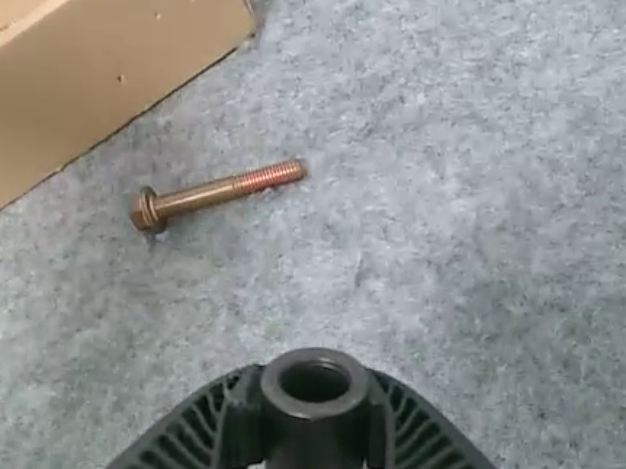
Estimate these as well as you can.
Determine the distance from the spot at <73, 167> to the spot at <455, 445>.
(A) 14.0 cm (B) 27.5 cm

(B) 27.5 cm

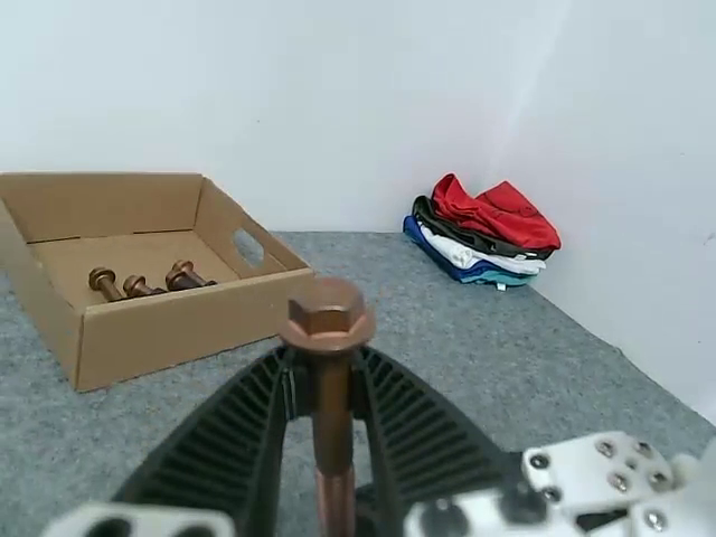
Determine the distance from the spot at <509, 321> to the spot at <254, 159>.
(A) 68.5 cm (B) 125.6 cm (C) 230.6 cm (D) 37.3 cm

(D) 37.3 cm

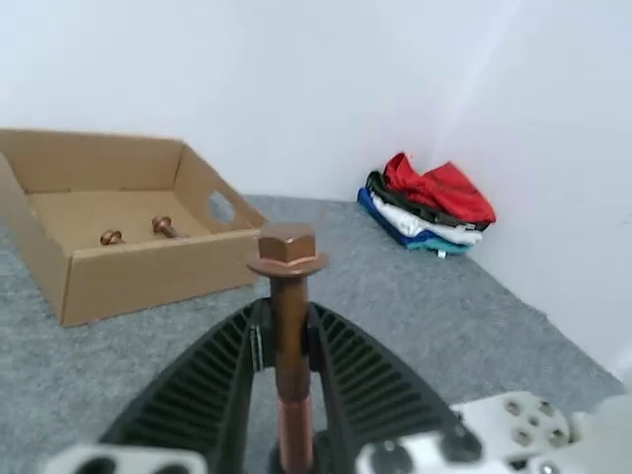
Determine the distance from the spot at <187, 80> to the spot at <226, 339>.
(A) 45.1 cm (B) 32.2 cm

(A) 45.1 cm

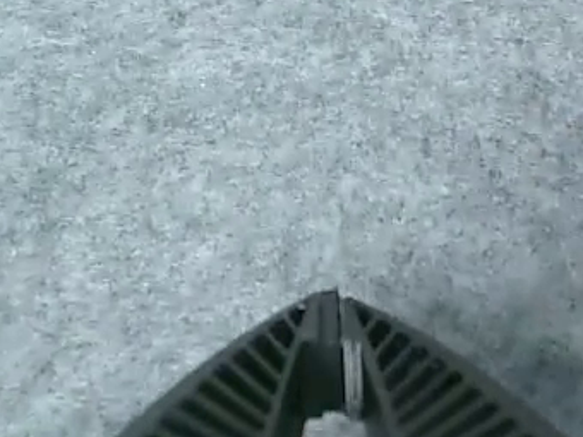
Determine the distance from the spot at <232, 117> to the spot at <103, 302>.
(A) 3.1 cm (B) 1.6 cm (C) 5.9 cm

(C) 5.9 cm

